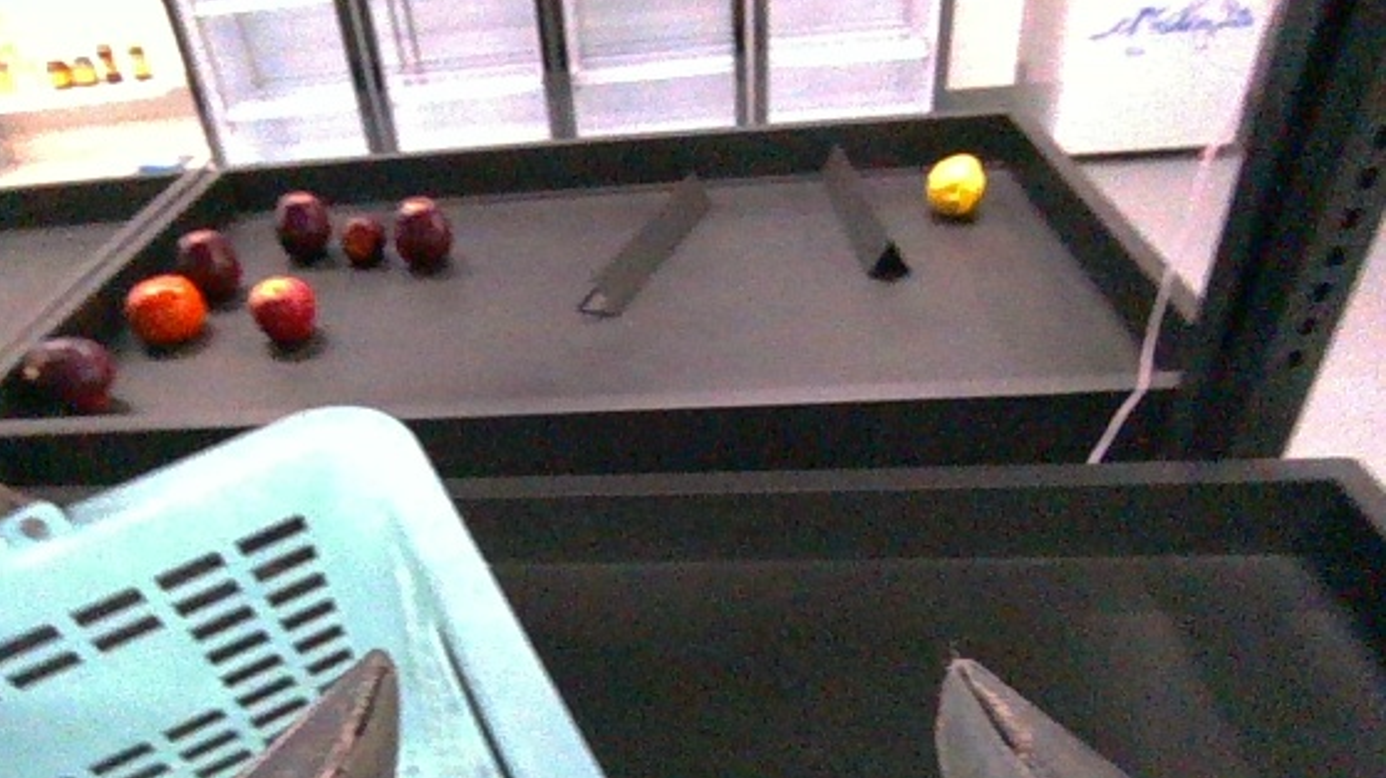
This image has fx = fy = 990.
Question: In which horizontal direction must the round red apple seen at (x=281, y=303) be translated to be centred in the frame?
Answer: Right

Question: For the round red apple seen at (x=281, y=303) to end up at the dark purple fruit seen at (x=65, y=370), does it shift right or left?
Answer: Left

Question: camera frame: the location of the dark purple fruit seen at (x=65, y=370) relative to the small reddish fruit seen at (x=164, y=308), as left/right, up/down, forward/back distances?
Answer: 5.0 cm to the left, 8.2 cm down, 11.9 cm back

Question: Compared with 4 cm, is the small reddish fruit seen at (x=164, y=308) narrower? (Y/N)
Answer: N

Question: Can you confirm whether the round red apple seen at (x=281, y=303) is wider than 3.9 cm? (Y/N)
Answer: Y

